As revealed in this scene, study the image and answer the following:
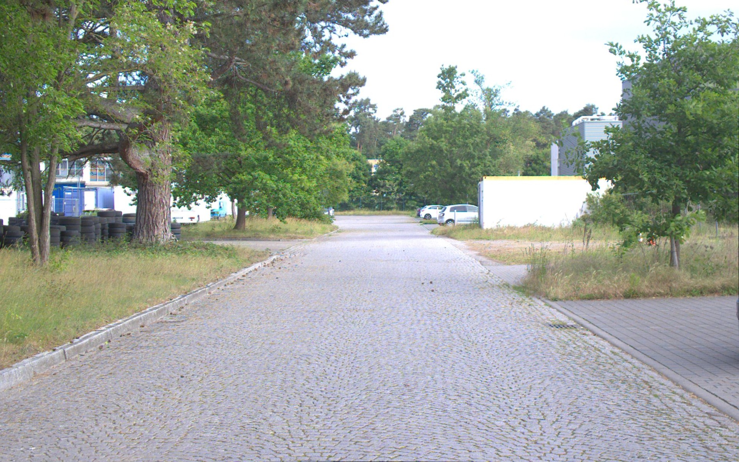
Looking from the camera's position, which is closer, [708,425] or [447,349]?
[708,425]

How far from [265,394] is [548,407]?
7.58 feet

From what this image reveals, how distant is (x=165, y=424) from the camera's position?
948 cm

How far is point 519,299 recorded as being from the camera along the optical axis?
74.9 ft

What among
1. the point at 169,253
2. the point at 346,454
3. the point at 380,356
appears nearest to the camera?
the point at 346,454

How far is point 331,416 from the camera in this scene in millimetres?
9645

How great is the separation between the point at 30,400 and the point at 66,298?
21.6ft

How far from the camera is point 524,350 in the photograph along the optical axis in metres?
14.6

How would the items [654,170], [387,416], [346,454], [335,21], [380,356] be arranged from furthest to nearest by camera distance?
[335,21] > [654,170] > [380,356] > [387,416] > [346,454]

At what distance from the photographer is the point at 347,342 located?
49.1 ft

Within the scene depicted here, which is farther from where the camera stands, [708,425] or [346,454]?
[708,425]

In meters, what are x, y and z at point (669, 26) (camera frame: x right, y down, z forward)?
(5.42, -3.55, 23.61)

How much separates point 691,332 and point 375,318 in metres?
4.33

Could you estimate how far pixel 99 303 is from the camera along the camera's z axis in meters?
17.5

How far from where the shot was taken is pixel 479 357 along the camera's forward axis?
13.8m

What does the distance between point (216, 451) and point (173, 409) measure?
1944 millimetres

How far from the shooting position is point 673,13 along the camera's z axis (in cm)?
2387

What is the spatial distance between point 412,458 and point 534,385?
12.3ft

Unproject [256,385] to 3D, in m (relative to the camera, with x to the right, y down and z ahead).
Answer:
(-0.96, 1.37, 11.43)

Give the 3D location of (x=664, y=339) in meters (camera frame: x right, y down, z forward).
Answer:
(3.66, 1.38, 16.21)

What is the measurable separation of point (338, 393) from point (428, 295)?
485 inches

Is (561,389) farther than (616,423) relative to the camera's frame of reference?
Yes

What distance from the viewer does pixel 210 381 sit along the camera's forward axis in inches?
465
